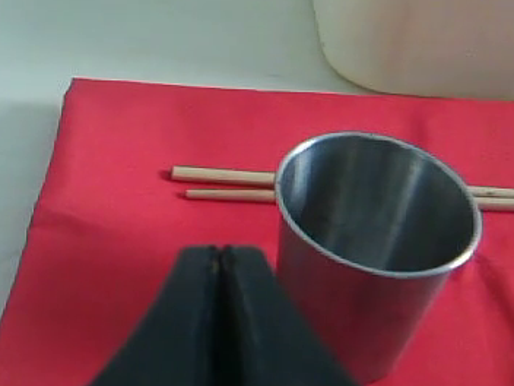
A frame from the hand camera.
In this picture, the steel cup @ [377, 228] is left of the gripper or right? Reply in plain English.
Answer:
The steel cup @ [377, 228] is positioned to the gripper's right.
how far do the fingers have to go forward to get to the steel cup @ [377, 228]
Reply in plain English.
Answer:
Measured along the approach axis, the fingertips are short of the steel cup @ [377, 228] by 174 mm.
